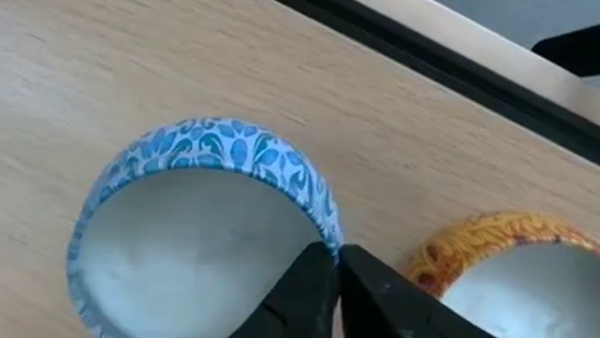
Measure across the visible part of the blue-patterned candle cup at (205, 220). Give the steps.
True size ≈ 6.3 cm
Edges: (82, 317), (297, 149)
Size in the image = √((297 - 82)² + (317 - 149)²) = 273 px
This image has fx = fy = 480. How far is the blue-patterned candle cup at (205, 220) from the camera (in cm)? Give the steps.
Distance = focal length × true size / size in the image = 480 × 6.3 / 273 = 11.1 cm
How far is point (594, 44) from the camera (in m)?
0.28
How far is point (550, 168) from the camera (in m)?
0.14
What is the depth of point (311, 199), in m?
0.10
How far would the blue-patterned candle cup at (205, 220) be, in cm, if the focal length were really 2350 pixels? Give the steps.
Distance = focal length × true size / size in the image = 2350 × 6.3 / 273 = 54.2 cm
